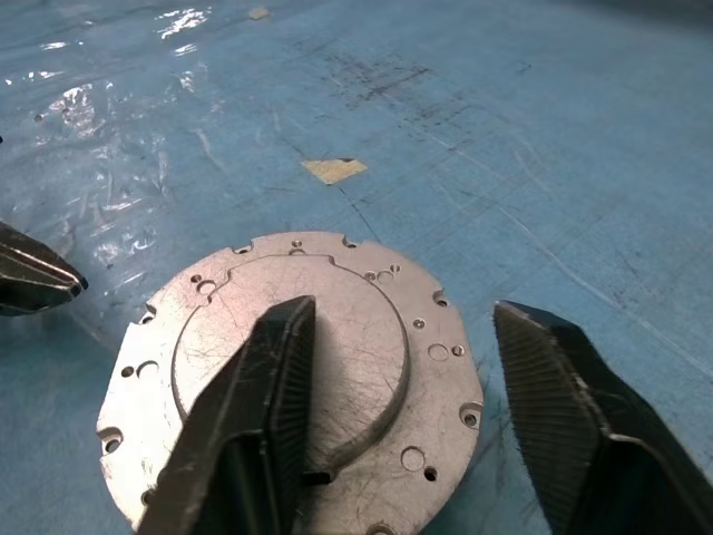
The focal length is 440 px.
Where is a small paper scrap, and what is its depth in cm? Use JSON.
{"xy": [330, 172], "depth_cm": 23.1}
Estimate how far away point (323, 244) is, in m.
0.13
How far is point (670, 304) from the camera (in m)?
0.16
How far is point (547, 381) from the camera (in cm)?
7.9
